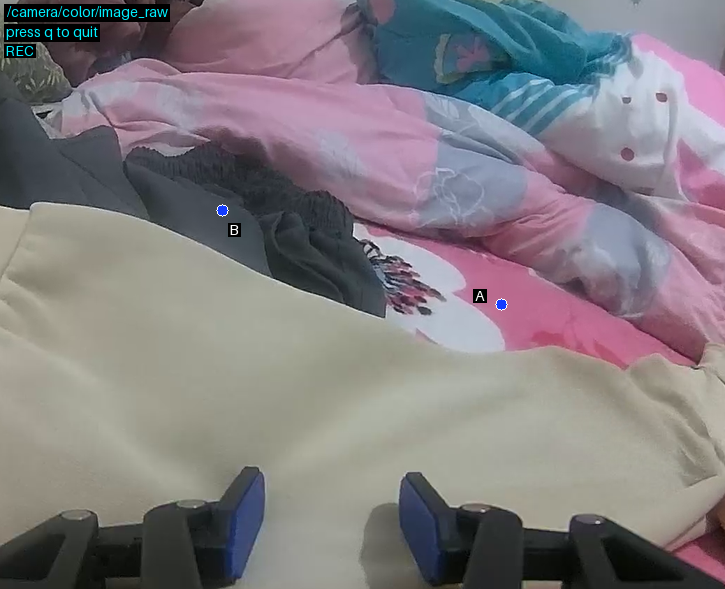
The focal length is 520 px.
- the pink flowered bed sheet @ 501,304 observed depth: 451 mm
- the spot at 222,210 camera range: 298 mm
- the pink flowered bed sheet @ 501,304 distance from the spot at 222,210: 262 mm
